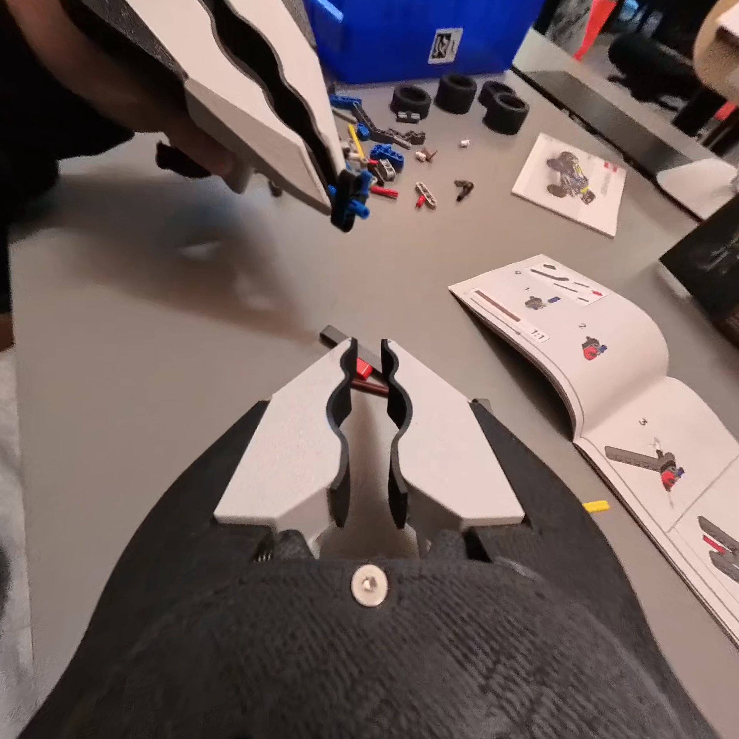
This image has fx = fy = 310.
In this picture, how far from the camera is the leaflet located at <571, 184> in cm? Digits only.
32.2
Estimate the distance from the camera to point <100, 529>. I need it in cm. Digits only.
13.1
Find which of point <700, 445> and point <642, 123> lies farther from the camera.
point <642, 123>
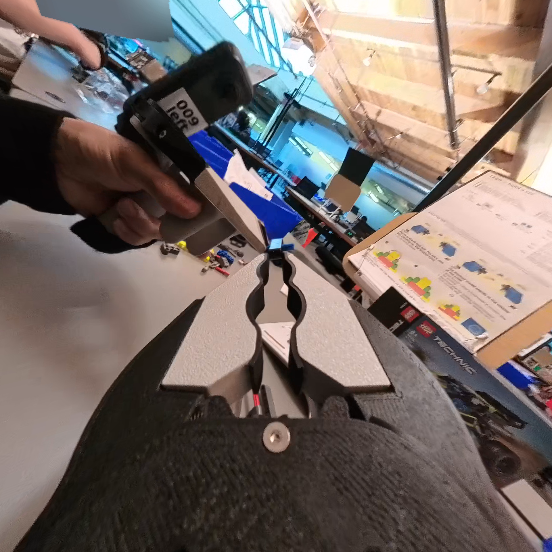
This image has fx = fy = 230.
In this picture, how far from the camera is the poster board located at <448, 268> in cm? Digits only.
48.0
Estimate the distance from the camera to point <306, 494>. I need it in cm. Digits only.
4.2
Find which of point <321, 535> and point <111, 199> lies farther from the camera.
point <111, 199>
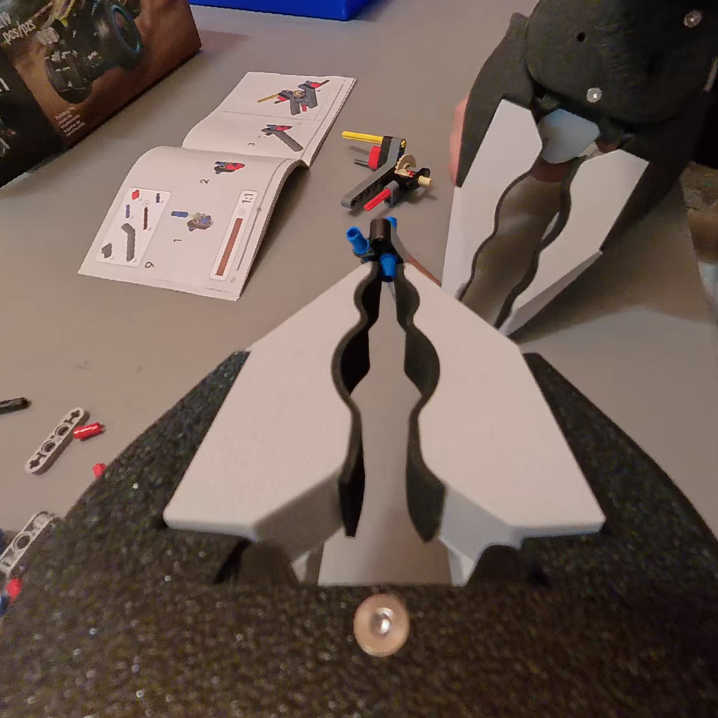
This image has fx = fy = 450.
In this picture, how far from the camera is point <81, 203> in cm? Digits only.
31.4
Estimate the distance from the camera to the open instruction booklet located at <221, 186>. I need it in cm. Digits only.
28.3
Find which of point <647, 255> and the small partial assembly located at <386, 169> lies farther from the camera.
small partial assembly located at <386, 169>
